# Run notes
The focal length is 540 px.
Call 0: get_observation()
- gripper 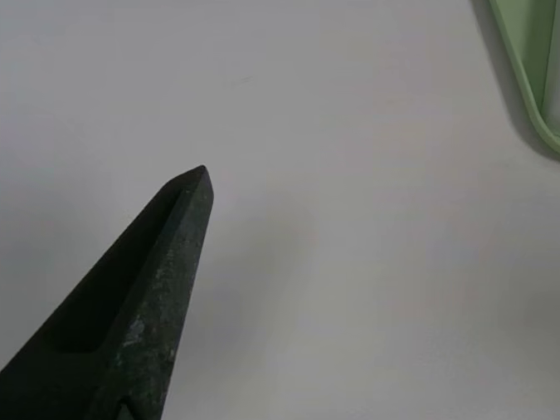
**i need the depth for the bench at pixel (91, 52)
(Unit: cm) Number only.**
31.4

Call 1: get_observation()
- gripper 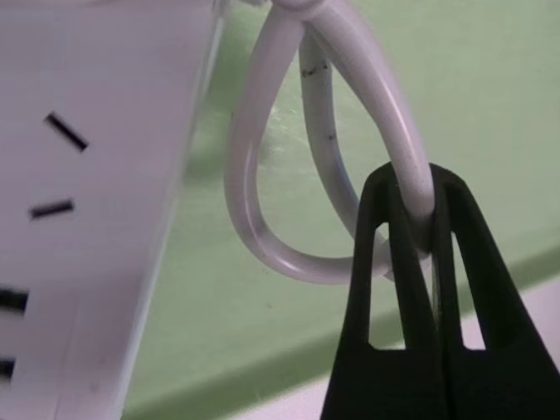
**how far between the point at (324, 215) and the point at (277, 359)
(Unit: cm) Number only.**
5.5

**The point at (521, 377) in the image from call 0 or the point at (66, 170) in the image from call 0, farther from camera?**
point at (66, 170) in the image from call 0

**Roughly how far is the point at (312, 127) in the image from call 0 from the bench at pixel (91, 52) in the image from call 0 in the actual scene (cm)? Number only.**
13.0

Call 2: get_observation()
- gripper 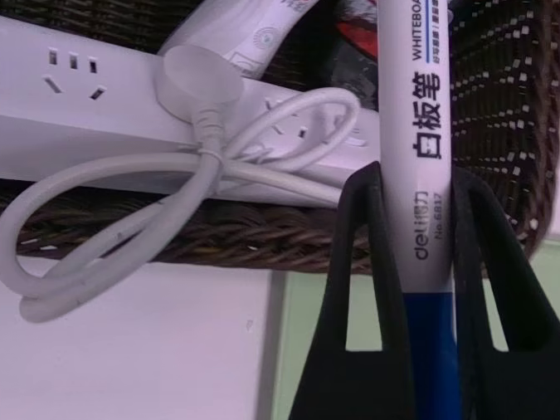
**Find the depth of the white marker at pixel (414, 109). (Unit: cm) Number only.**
11.7

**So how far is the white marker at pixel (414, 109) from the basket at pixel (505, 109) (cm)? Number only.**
16.0

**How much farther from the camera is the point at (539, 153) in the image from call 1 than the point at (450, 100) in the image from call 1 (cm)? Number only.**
3.2

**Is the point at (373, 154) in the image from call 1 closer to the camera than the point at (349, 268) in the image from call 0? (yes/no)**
yes

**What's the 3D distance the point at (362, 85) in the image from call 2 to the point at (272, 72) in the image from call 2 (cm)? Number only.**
6.4

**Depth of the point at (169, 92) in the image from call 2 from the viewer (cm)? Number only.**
20.3

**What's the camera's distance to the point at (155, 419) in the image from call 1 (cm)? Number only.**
17.7

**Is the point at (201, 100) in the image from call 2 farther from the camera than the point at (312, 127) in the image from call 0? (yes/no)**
no

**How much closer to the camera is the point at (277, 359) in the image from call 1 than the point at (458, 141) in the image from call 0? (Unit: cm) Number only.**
9.4

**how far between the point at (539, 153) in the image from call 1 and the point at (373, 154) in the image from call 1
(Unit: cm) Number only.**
8.7

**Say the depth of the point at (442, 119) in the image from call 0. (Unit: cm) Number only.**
28.7

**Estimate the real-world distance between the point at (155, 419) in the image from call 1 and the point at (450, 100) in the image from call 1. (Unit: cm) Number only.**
14.2

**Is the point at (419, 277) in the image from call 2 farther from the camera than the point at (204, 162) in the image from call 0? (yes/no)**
no

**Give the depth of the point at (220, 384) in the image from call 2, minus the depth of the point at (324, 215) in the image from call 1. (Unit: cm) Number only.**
12.7

